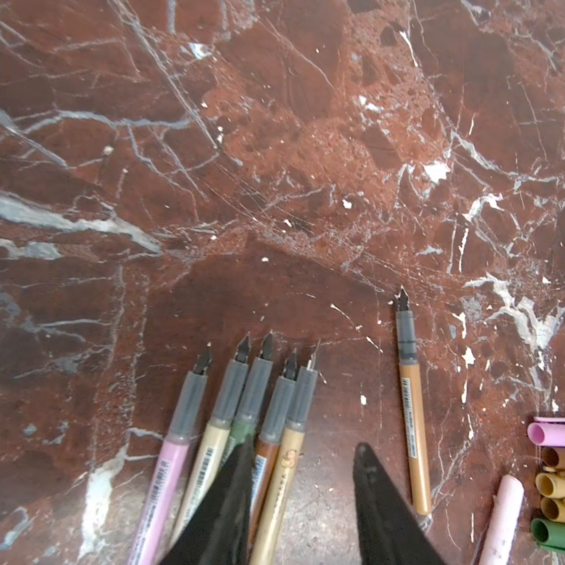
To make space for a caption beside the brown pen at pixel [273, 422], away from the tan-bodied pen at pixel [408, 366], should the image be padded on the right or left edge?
left
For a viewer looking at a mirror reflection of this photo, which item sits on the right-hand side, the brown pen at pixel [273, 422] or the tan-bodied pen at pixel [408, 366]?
the brown pen
